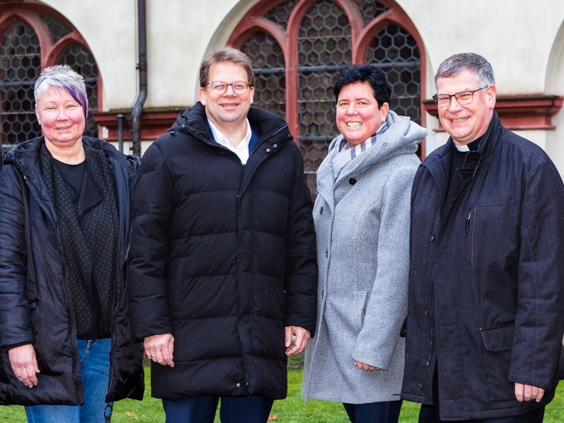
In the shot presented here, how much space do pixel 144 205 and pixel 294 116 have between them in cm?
758

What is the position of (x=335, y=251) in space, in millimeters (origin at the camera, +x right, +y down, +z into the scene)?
(198, 150, 4642)

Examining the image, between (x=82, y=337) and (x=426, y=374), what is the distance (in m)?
1.24

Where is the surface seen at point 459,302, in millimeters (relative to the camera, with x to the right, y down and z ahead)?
(585, 301, 4130)

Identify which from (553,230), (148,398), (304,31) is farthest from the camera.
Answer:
(304,31)

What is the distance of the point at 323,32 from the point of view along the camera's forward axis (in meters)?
11.7

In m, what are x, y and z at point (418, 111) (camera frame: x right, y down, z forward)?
(1.24, -0.91, 11.31)

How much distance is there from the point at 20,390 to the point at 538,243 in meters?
1.86

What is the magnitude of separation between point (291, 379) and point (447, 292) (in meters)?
5.18

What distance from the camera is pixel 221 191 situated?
439cm

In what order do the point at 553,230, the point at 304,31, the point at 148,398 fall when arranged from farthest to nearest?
1. the point at 304,31
2. the point at 148,398
3. the point at 553,230

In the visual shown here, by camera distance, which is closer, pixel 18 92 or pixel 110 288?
pixel 110 288

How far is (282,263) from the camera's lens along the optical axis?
4.49m

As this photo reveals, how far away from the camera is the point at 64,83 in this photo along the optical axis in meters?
4.44

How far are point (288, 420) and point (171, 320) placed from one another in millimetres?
3206

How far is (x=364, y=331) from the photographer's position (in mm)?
4509

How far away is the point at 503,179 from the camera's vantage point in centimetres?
410

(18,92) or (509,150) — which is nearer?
(509,150)

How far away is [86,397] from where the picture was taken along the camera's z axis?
4555mm

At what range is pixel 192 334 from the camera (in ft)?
14.4

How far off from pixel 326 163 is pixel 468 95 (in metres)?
0.84

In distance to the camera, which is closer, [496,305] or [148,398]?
[496,305]

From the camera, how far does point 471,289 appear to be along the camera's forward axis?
4.10m
